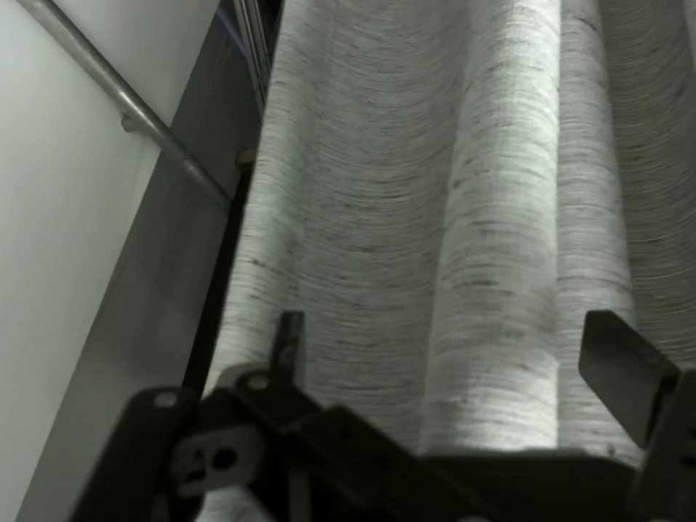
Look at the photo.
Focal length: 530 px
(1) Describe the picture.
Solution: Dark gripper parts sit in front of folded, streaky pale grey fabric, with a metal bar against a pale surface on the left.
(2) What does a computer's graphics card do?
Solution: It processes and produces the images shown on the screen.
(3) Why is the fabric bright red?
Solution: The fabric isn't red; it's a pale grey with darker streaks.
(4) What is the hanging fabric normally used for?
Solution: It looks like a curtain, which is normally used to block light or give privacy.
(5) Which one's nearer, the metal rail @ 112,83 or pixel 468,475?
Solution: pixel 468,475
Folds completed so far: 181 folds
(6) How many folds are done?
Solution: 181 folds have been completed so far.
